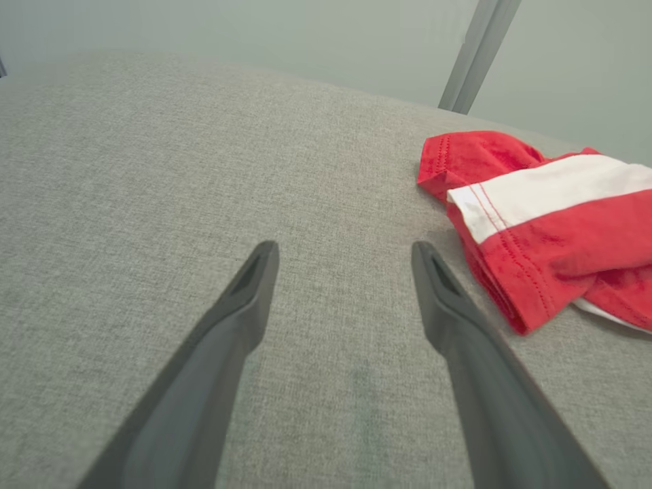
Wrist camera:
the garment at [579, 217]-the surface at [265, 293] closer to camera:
The surface at [265, 293].
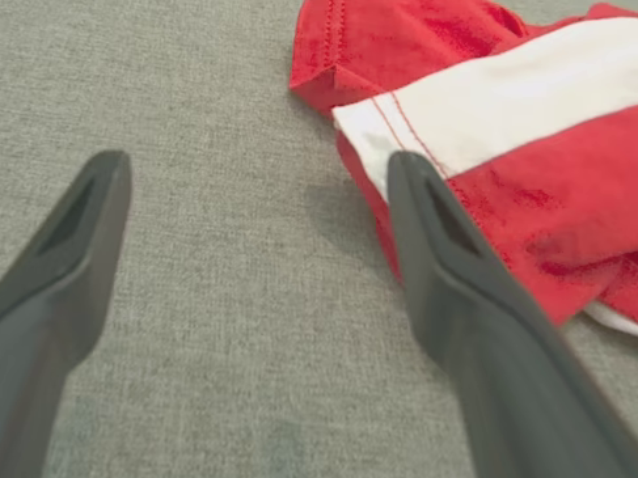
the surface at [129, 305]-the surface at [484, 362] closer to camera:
The surface at [484, 362].
